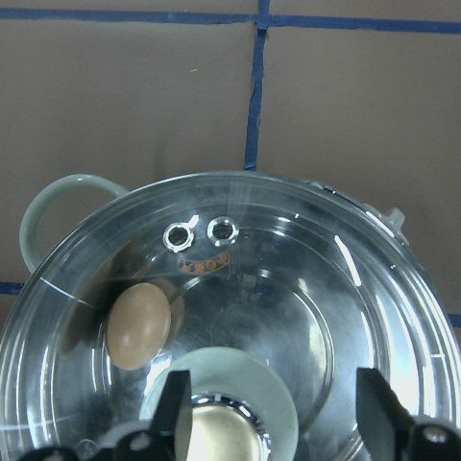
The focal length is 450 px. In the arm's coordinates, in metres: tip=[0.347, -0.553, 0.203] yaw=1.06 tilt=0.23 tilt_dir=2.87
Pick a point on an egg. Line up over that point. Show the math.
Egg: pixel (139, 314)
Going straight down, the gripper lands at: (271, 371)
Error right in the image ≈ -0.085 m
Error up in the image ≈ 0.020 m
Image right, in the arm's axes = (cos(yaw), sin(yaw)) = (cos(1.06), sin(1.06)) = (0.489, 0.872)
Image up, in the arm's axes = (-sin(yaw), cos(yaw)) = (-0.872, 0.489)
Move = error right * image right + error up * image up = -0.085 * (0.489, 0.872) + 0.020 * (-0.872, 0.489) = (-0.059, -0.064) m
Goal = tip + move = (0.347, -0.553) + (-0.059, -0.064) = (0.288, -0.617) m
Distance to move = sqrt((-0.059)^2 + (-0.064)^2) = 0.087 m
Lined up to begin with (within 0.02 m)? 0.087 >= 0.02, so no
